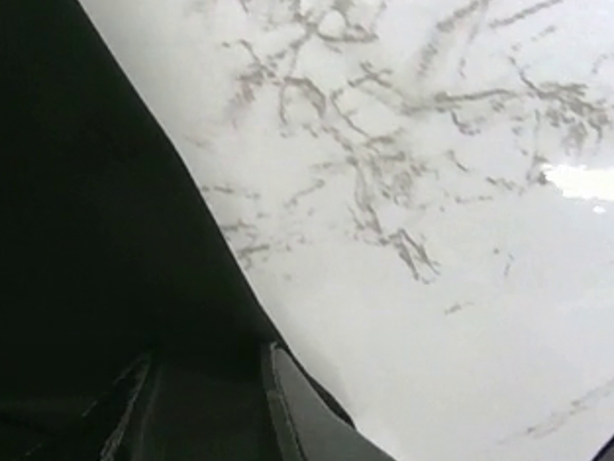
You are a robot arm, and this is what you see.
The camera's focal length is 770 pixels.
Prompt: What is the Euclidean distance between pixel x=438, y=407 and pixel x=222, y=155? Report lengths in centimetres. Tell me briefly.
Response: It comes to 10.3 cm.

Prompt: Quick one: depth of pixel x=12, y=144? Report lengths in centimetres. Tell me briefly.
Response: I'd say 11.8 cm.

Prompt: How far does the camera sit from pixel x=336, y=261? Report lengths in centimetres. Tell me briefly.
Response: The depth is 15.4 cm.

